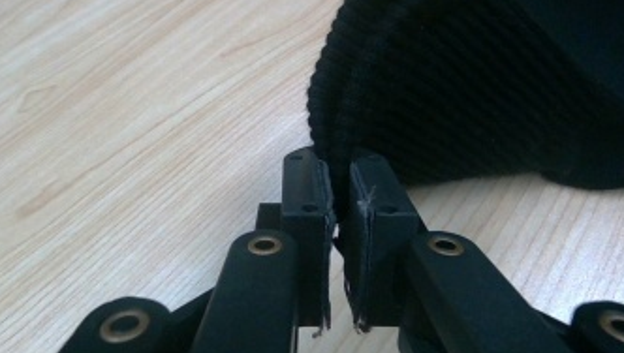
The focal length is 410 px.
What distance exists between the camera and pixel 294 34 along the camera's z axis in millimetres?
216

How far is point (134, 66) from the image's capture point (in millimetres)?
209

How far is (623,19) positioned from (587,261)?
129mm

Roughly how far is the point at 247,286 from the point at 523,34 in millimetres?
93

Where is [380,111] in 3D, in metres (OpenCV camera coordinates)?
(0.019, -0.018, 0.113)

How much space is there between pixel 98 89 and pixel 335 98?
5.73 inches

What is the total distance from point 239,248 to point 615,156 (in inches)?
5.75

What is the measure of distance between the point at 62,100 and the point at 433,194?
0.597ft

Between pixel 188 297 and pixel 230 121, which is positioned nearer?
pixel 188 297

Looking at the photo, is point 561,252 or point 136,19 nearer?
point 561,252

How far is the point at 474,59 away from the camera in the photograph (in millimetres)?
108

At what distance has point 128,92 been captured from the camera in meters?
0.20

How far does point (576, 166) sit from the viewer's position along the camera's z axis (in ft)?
0.52

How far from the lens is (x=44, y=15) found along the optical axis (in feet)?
0.78

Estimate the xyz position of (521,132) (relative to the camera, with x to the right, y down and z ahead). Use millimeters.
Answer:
(74, -16, 147)

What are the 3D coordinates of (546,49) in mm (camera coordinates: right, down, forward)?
(62, -34, 110)

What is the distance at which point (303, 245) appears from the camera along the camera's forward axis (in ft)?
0.26

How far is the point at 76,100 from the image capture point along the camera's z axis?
0.648ft

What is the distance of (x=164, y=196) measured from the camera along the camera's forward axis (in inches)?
6.53

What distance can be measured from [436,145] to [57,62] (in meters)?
0.20

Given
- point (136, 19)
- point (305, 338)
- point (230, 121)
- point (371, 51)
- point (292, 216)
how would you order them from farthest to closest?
1. point (136, 19)
2. point (230, 121)
3. point (305, 338)
4. point (371, 51)
5. point (292, 216)

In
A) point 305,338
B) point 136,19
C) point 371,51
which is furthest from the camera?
point 136,19
